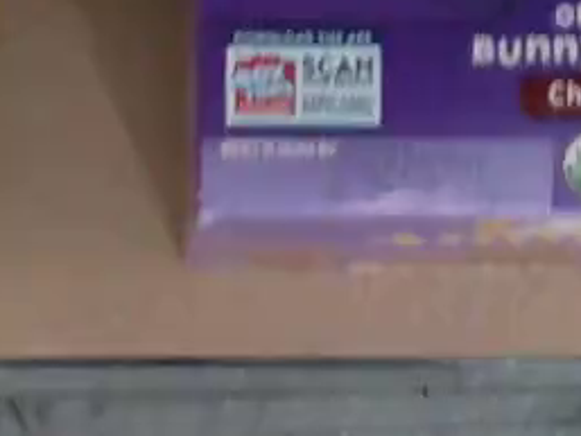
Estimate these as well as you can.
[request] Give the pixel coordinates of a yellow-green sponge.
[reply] I can't find the yellow-green sponge in this picture.
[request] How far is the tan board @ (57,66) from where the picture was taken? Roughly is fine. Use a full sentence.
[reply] The tan board @ (57,66) is at a depth of 414 millimeters.
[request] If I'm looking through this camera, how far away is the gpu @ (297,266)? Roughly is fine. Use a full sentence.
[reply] I don't see the gpu anywhere in the frame.
